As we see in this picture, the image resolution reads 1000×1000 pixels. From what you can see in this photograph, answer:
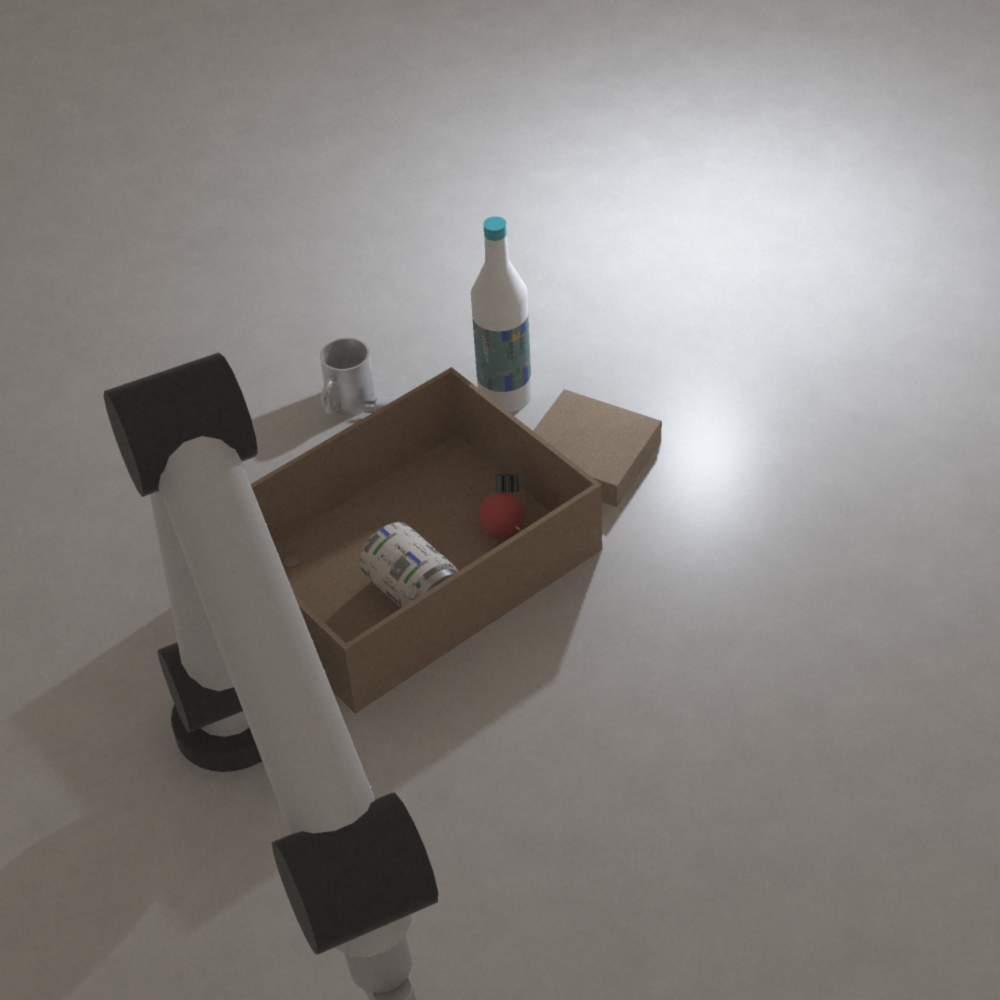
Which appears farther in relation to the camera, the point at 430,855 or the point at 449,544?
the point at 449,544

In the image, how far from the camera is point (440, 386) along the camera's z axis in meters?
2.52

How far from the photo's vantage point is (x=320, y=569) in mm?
2442

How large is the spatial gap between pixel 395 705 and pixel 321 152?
1.16m

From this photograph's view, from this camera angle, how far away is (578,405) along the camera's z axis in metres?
2.58

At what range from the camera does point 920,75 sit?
3.17 meters

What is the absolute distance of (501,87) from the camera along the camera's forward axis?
3.20 meters

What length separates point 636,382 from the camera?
2668 mm

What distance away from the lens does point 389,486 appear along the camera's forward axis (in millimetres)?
2542

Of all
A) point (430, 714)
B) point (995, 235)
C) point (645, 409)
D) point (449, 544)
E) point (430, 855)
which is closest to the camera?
point (430, 855)

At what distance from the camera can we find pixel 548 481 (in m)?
2.46

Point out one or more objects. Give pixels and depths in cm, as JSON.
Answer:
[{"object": "bottle", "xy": [501, 324], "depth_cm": 252.1}, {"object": "mug", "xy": [346, 376], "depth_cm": 259.5}]

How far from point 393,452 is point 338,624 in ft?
0.92

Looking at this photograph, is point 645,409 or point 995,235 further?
point 995,235

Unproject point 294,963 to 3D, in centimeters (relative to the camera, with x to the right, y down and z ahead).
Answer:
(-22.2, 50.1, 204.4)

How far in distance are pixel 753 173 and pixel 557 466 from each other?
2.691 ft

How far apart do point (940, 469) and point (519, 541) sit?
1.996 feet

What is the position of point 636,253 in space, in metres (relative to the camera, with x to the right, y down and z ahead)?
(0.207, -0.374, 2.871)
